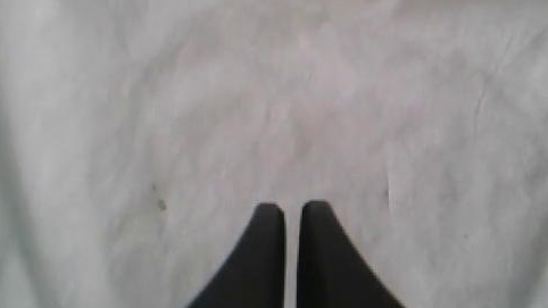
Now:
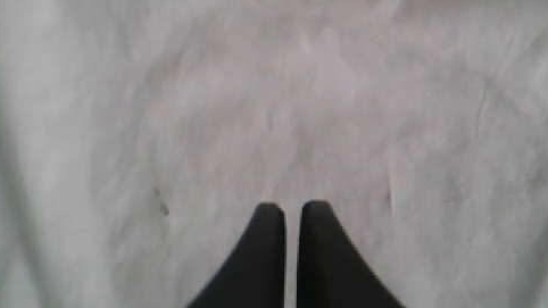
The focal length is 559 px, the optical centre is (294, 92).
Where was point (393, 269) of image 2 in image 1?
[391, 266]
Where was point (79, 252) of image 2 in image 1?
[75, 247]
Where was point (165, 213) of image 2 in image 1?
[162, 208]
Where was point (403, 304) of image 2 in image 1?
[400, 300]
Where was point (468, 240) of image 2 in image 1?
[466, 237]
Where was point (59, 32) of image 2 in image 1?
[58, 26]
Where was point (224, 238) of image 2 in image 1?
[221, 233]
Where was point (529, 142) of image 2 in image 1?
[527, 139]
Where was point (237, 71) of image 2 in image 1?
[235, 66]
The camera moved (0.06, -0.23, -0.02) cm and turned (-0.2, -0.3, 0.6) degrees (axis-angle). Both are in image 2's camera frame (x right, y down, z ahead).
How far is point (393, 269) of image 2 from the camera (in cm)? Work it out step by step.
In image 1: (391, 266)
Lens distortion: small
With the camera's turn undone = (391, 266) rotated by (0.2, 0.3, -0.6) degrees = (396, 263)
Shift in y = 263 − 269 = -6 px, too small to triangulate
Estimated depth ≈ 20.4 cm
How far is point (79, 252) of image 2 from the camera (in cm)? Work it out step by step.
In image 1: (75, 247)
Lens distortion: small
With the camera's turn undone = (75, 247) rotated by (0.2, 0.3, -0.6) degrees = (80, 247)
Shift in y = 247 − 252 = -5 px, too small to triangulate
Estimated depth ≈ 23.8 cm
